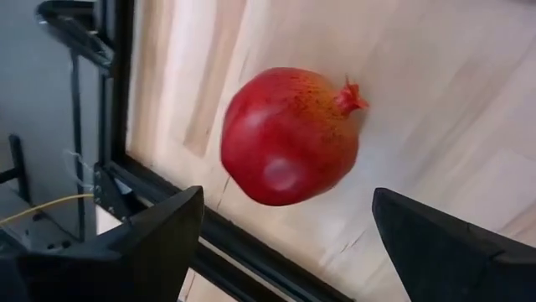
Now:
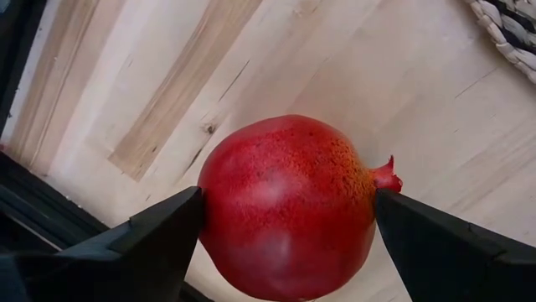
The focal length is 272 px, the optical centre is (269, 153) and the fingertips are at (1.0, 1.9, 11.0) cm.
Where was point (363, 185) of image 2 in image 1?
[319, 101]
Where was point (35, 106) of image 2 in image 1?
[139, 119]
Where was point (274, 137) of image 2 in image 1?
[252, 86]
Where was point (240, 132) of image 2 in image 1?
[239, 93]
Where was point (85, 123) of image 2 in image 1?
[166, 123]
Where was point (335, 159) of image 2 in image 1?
[290, 87]
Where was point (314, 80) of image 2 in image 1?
[297, 45]
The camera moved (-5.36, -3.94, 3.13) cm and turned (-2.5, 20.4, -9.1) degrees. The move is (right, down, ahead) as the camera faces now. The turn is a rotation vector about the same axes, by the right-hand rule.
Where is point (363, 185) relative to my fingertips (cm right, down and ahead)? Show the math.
Same point in image 1: (319, 101)
Lens distortion: small
Without the rotation = (319, 101) rotated by (2.5, -20.4, 9.1) degrees = (230, 90)
Parallax in x = 230 - 363 = -133 px
Pixels from centre = 230 - 269 = -39 px
Depth = (focal length × move right - pixels from centre × move ahead) / parallax = (272 × (-5.36) - (-39) × 3.13) / (-133) = (-1457.92 - (-122.07)) / (-133) = -1335.85 / (-133) = 10.0 cm
Right of the camera = (x - centre x) × depth / focal length = (363 - 269) × 10.0 / 272 = 3.5 cm
Down from the camera = (y - centre y) × depth / focal length = (185 - 153) × 10.0 / 272 = 1.2 cm
From the fingertips = (right, down, depth) - fingertips = (3.5, 1.2, 10.0) - (1.0, 1.9, 11.0) = (2.5, -0.7, -1.0) cm
Between the fingers? maybe
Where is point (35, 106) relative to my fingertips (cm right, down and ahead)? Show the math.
Same point in image 1: (139, 119)
Lens distortion: small
Without the rotation = (139, 119) rotated by (2.5, -20.4, 9.1) degrees = (-2, 59)
Parallax in y = 59 - 106 = -47 px
Pixels from centre = 59 - 153 = -94 px
Depth = (focal length × move down - pixels from centre × move ahead) / parallax = (272 × (-3.94) - (-94) × 3.13) / (-47) = (-1071.68 - (-294.22)) / (-47) = -777.46 / (-47) = 16.5 cm
Right of the camera ≈ -14.4 cm
Down from the camera ≈ -2.9 cm
From the fingertips = (right, down, depth) - fingertips = (-14.4, -2.9, 16.5) - (1.0, 1.9, 11.0) = (-15.4, -4.8, 5.5) cm
Between the fingers? no
